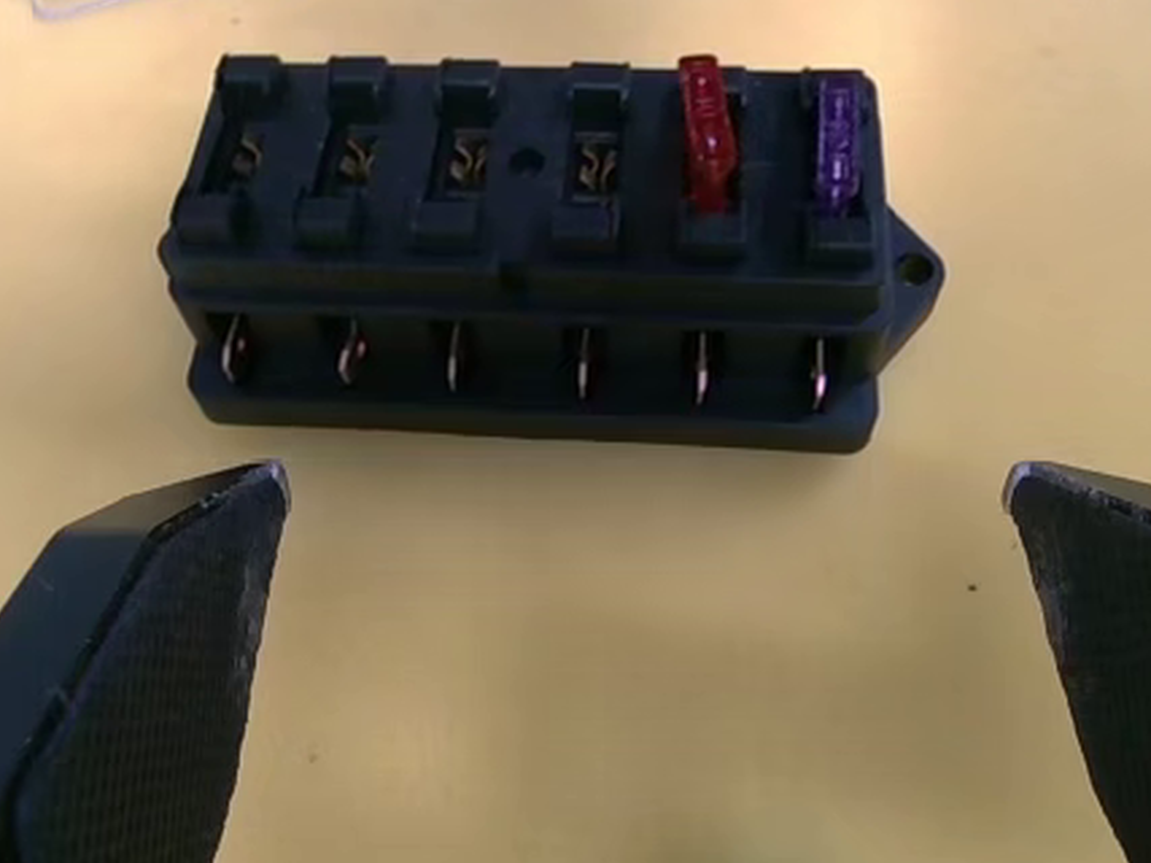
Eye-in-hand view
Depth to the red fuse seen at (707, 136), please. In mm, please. The depth is 125 millimetres.
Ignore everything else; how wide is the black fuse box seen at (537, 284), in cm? Maybe 4.8 centimetres.
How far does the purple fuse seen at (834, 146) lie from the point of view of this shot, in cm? The camera is 12.4 centimetres from the purple fuse seen at (834, 146).
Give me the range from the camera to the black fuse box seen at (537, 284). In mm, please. About 125 millimetres.
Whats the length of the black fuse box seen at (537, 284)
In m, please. About 0.098 metres, I think.
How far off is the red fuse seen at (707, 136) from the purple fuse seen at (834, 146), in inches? About 0.6 inches, straight-line.
